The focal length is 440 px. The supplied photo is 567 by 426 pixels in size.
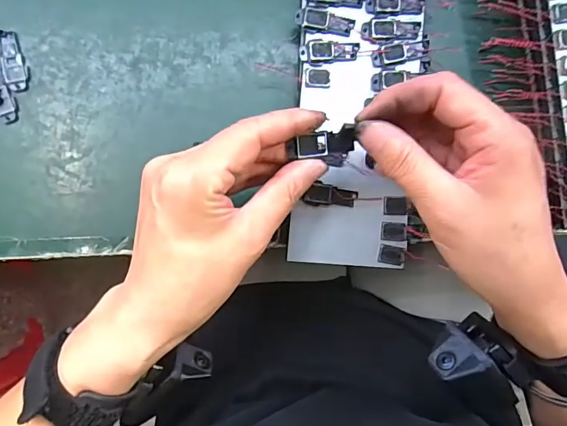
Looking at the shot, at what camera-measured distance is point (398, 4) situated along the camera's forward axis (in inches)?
11.72

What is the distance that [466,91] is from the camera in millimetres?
207

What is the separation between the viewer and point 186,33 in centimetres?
30.6

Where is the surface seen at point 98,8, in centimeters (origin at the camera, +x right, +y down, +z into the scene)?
(-12.6, -13.9, 30.0)

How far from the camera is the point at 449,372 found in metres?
0.24

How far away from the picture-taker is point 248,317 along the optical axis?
43.4 cm

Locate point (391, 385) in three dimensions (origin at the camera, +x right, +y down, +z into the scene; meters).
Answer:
(0.085, 0.135, 0.348)

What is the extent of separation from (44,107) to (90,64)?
4.2 centimetres

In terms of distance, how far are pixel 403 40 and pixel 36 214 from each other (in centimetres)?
27.5

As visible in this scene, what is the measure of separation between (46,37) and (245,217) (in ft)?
0.66

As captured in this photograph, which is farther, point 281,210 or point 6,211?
point 6,211

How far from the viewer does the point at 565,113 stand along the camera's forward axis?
28.8 centimetres

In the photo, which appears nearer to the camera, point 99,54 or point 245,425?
point 245,425

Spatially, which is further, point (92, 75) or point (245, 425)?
point (92, 75)

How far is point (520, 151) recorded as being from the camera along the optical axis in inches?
8.06

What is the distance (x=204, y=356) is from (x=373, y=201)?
0.15 meters

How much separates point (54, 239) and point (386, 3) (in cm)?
27.6

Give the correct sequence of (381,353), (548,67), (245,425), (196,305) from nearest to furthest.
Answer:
(196,305) < (245,425) < (548,67) < (381,353)

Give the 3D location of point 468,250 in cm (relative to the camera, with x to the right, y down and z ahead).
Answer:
(8.8, 1.8, 20.9)

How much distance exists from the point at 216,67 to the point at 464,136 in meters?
0.18

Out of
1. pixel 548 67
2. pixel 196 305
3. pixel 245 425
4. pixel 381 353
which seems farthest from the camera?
pixel 381 353

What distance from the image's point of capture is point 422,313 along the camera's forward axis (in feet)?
1.41

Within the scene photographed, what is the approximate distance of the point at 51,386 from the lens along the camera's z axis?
22.3 cm
